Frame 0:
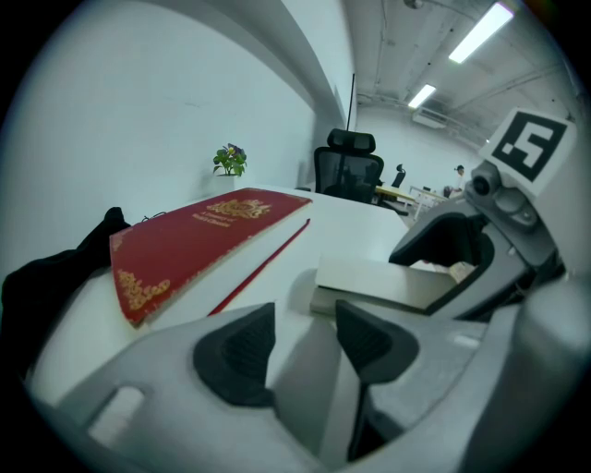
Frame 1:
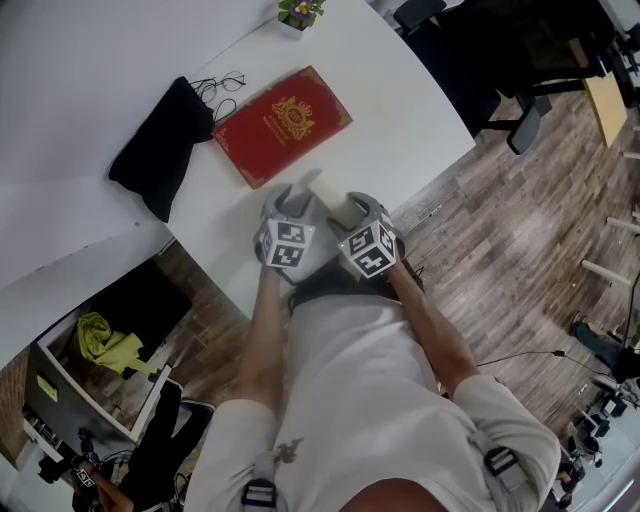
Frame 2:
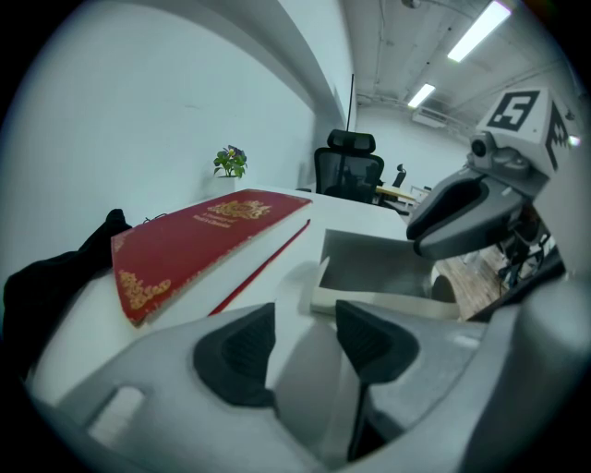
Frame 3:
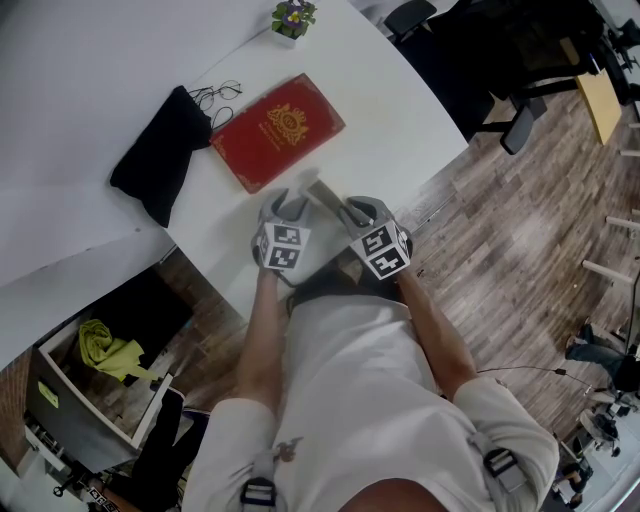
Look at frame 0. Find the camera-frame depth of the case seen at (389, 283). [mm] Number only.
109
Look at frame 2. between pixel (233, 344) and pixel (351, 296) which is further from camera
pixel (351, 296)
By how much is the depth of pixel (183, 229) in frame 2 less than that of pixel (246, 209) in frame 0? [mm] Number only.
62
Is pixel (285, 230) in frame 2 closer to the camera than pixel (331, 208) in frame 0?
yes
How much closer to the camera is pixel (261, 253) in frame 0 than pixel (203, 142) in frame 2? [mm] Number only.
167
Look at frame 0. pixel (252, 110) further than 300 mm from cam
yes
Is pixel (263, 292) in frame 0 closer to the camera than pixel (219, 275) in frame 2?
no
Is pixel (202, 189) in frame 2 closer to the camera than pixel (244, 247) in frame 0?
no
